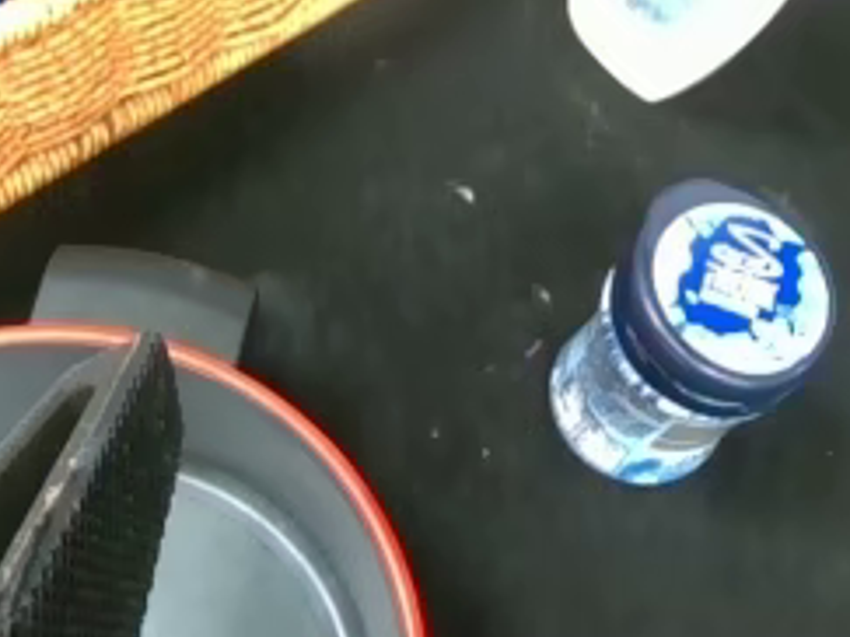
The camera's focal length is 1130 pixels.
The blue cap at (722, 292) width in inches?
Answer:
1.8 inches
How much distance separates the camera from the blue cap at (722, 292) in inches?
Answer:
9.4 inches
